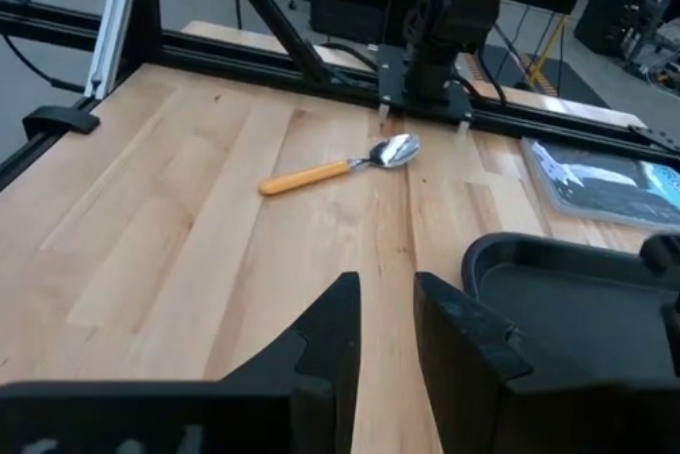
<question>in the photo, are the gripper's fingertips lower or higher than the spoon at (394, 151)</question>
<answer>The gripper's fingertips are lower in the photo.</answer>
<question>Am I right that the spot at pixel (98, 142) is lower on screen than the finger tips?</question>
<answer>No.</answer>
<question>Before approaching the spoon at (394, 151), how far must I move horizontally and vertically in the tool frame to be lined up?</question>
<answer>You'd move 35 millimeters right and 48 millimeters down.</answer>
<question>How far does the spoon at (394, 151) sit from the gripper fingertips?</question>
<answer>370 millimeters from the fingertips.</answer>
